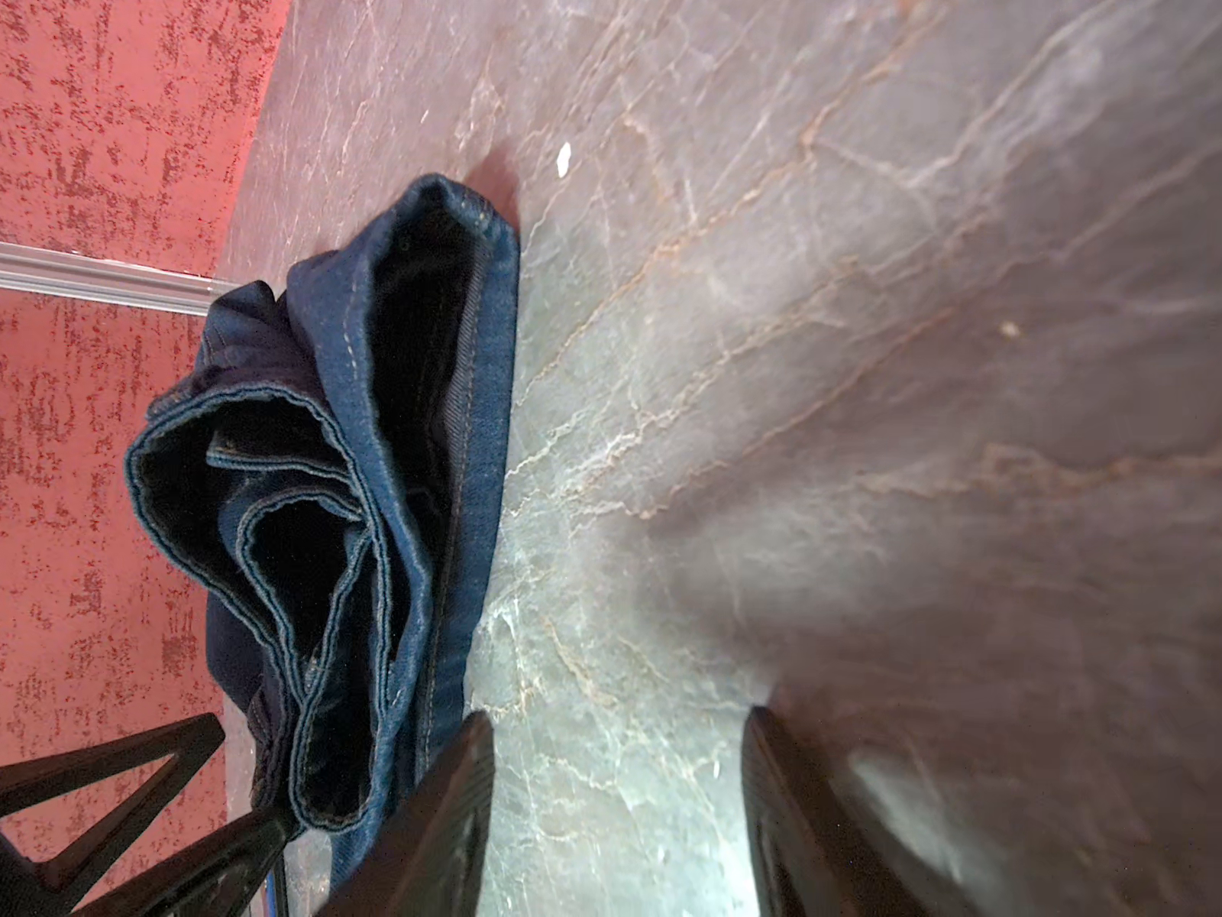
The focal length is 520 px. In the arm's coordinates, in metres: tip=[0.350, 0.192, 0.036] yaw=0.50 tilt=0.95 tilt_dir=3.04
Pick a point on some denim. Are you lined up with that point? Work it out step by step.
Denim: pixel (317, 460)
Where the gripper would land if lowered straight down: (686, 699)
Offset right in the image ≈ -0.114 m
Offset up in the image ≈ 0.048 m
Image right, in the arm's axes = (cos(yaw), sin(yaw)) = (cos(0.50), sin(0.50)) = (0.878, 0.479)
Image up, in the arm's axes = (-sin(yaw), cos(yaw)) = (-0.479, 0.878)
Move = offset right · image right + offset up · image up = -0.114 · (0.878, 0.479) + 0.048 · (-0.479, 0.878) = (-0.123, -0.012) m
Target = tip + move = (0.350, 0.192) + (-0.123, -0.012) = (0.227, 0.180) m
Distance to move = √((-0.123)² + (-0.012)²) = 0.124 m
Lined up (within 0.02 m)? 0.124 ≥ 0.02, so no
